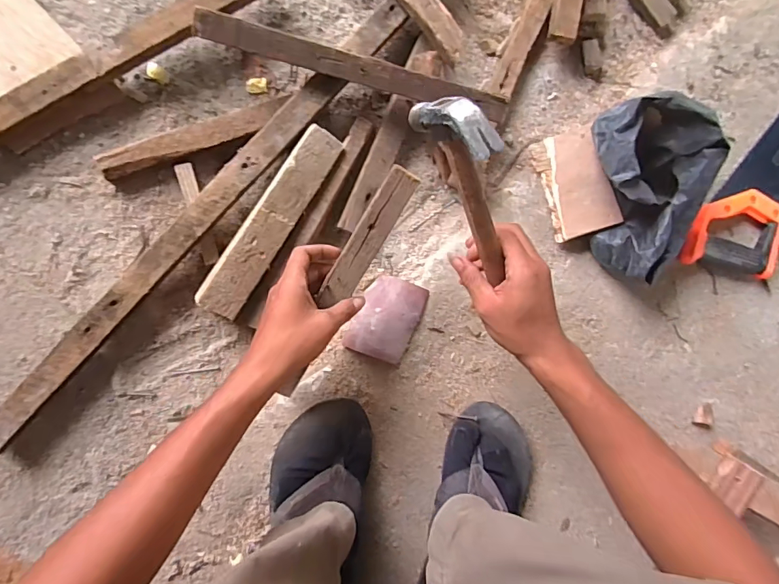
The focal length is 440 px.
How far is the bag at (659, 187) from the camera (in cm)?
53.0
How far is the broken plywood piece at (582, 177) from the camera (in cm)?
56.3
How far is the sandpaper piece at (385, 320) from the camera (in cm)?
54.3
